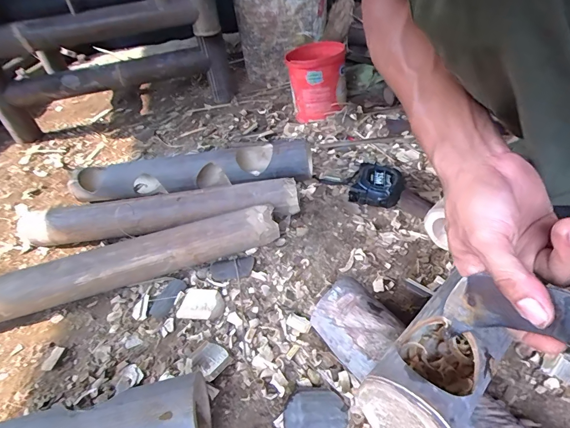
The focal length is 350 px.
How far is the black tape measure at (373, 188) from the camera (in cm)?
60.1
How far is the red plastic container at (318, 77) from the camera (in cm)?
84.9
